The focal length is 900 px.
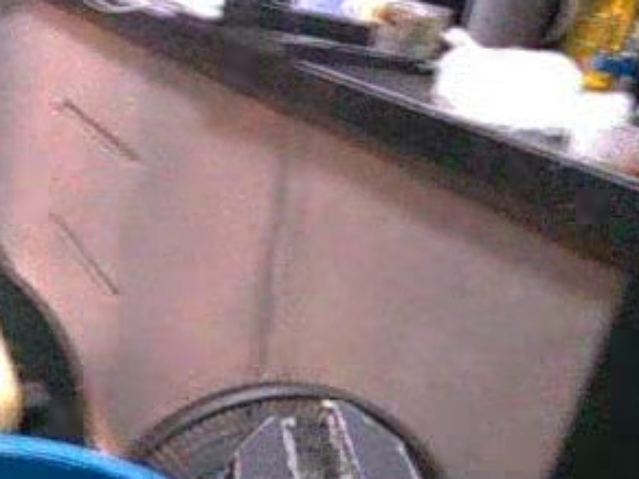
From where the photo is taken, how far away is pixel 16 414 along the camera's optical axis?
471mm

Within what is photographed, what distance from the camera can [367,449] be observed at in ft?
0.305

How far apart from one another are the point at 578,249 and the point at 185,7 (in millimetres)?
792

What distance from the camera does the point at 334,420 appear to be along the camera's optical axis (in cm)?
9.9

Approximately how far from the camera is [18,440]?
1.414ft

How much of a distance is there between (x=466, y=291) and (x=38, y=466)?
0.469 meters

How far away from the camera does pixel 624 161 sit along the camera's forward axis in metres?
0.699

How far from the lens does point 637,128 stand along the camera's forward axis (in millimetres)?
719

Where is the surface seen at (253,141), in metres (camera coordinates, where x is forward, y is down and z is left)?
(1.131, -0.121, 0.085)

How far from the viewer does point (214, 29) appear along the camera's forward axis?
1.181m

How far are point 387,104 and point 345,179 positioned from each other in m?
0.105

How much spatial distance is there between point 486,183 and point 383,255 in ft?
0.516

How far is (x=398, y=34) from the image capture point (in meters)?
1.546

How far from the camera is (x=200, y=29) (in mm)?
1215

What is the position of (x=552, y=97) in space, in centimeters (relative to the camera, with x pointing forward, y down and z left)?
(77.1, -11.3, -18.6)

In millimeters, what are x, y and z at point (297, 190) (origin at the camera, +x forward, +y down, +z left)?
(1044, -56, 28)
